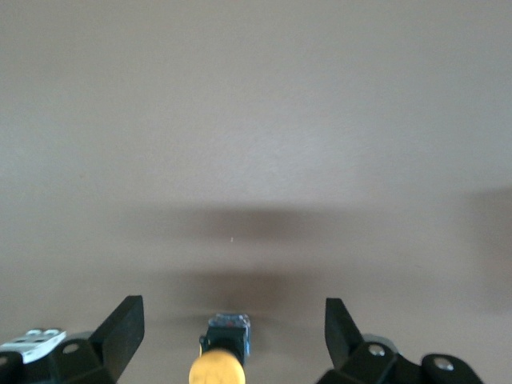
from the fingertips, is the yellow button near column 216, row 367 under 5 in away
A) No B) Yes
B
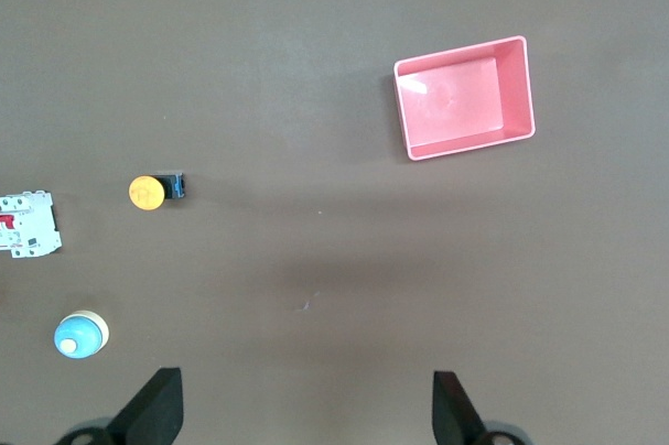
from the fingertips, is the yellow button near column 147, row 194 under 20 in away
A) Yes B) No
A
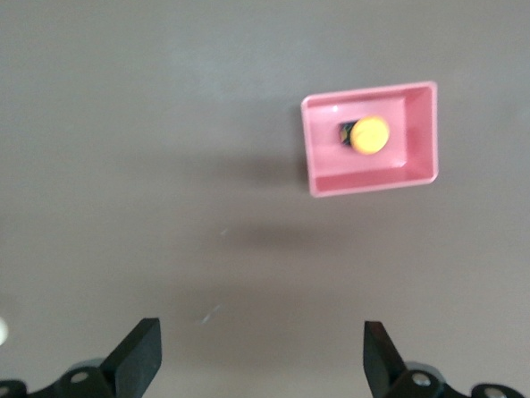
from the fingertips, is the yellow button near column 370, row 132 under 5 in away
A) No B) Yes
A
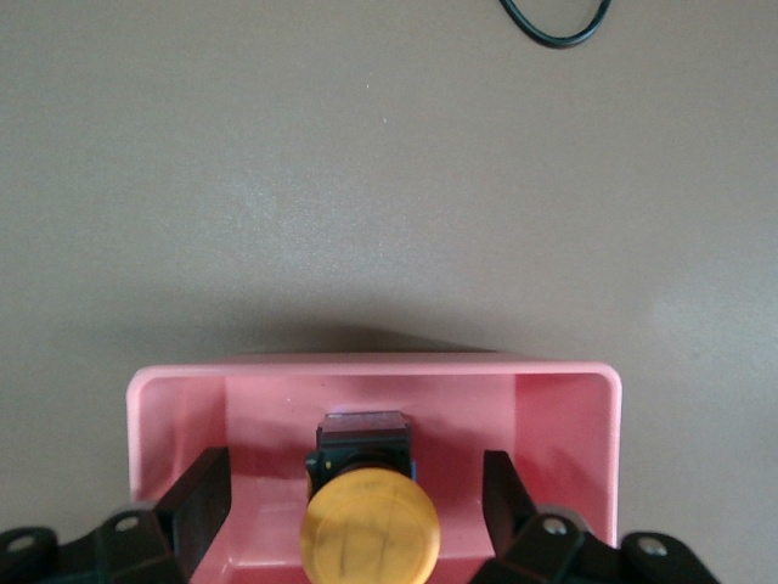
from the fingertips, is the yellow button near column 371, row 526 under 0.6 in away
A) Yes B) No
B
